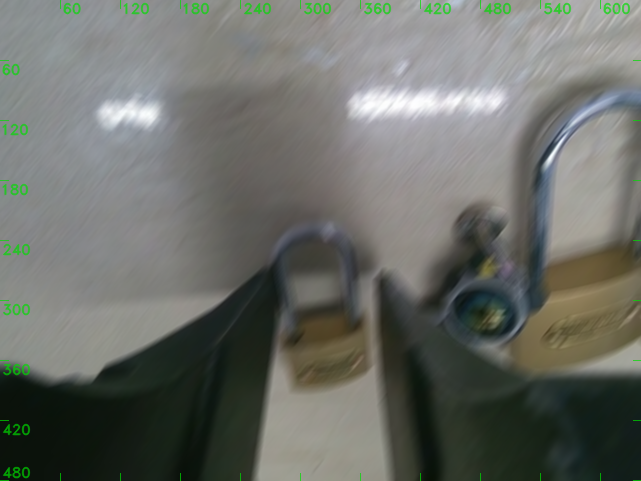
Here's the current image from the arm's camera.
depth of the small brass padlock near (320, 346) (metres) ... 0.15
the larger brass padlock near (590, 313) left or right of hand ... right
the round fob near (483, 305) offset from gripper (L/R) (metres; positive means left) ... -0.05
